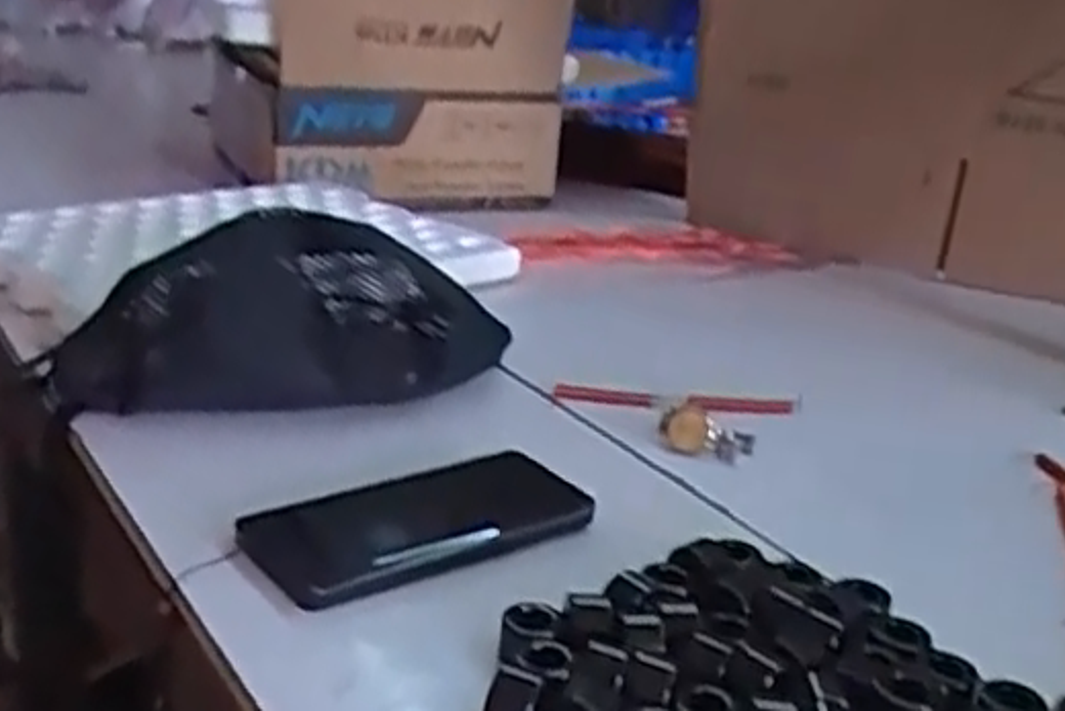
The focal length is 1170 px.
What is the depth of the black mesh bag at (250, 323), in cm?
73.0
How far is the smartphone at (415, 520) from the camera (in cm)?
58.3
